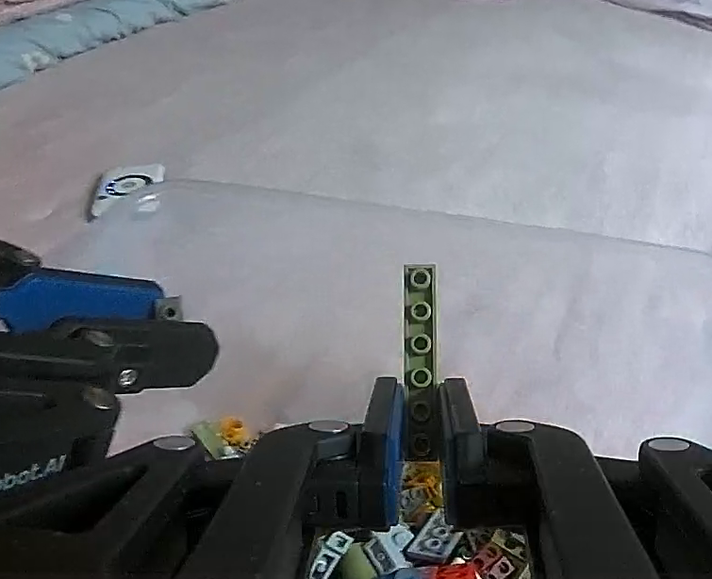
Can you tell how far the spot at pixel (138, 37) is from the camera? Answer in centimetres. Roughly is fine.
111
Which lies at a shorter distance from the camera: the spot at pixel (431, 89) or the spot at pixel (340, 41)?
spot at pixel (431, 89)
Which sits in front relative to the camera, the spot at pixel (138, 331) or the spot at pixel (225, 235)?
spot at pixel (138, 331)
